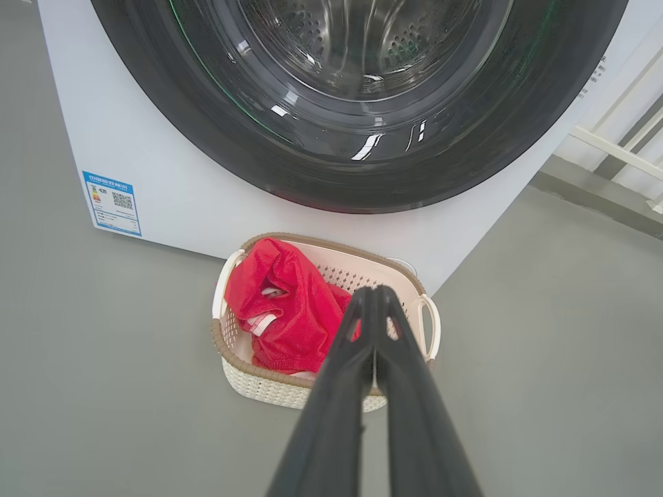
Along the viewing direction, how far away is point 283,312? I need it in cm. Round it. Approx. 46 centimeters
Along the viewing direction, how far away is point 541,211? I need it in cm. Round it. Approx. 105 centimeters
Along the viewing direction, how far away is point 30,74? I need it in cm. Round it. Approx. 85 centimeters
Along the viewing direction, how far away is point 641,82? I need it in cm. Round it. Approx. 104 centimeters
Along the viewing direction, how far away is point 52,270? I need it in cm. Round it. Approx. 54 centimeters
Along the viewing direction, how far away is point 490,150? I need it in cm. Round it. Approx. 35 centimeters
